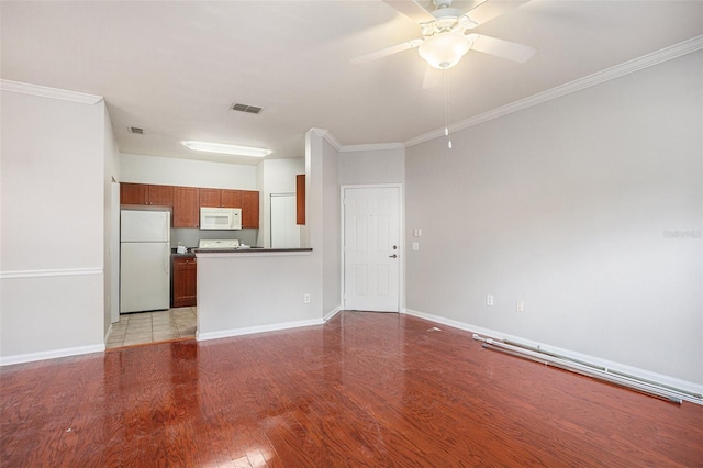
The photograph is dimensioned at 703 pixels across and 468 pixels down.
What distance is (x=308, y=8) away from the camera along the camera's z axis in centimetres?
217

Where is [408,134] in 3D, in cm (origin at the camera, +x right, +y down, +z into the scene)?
(80, -140, 489)

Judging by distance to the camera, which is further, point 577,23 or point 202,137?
point 202,137

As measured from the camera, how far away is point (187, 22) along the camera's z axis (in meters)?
2.31

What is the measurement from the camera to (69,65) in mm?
2875

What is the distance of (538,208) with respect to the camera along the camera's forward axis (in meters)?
3.62

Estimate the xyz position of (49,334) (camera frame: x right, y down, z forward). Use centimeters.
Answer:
(-295, 98, 338)

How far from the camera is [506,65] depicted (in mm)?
2896

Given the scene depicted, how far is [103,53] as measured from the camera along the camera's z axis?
2.70 m

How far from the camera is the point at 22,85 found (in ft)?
10.5

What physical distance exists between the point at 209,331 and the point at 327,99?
294 centimetres

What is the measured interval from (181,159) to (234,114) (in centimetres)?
279

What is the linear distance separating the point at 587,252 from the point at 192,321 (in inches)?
193

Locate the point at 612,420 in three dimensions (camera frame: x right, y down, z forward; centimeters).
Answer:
(169, 121, 225)

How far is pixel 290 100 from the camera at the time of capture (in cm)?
364

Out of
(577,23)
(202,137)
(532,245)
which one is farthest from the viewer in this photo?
(202,137)

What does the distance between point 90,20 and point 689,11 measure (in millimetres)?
3901

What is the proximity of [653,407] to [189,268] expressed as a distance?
6.06 m

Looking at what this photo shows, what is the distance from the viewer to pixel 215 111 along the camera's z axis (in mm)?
3953

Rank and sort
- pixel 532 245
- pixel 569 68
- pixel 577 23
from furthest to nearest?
pixel 532 245 → pixel 569 68 → pixel 577 23

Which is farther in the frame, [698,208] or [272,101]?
[272,101]

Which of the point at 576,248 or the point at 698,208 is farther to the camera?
the point at 576,248

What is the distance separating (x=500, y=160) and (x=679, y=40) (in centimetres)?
171
